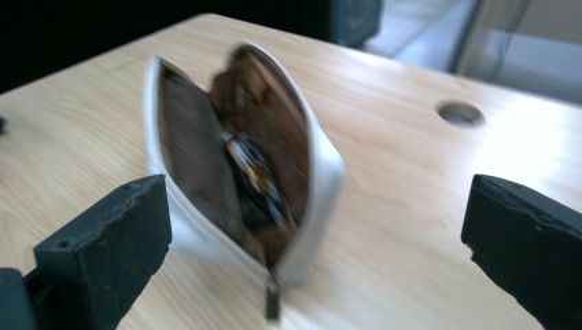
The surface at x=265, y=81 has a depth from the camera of 23.8 centimeters.
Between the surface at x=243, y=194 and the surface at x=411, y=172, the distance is 16.0 centimeters.
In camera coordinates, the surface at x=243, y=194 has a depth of 23.8 centimeters.
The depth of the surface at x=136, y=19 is 104.7 centimeters.
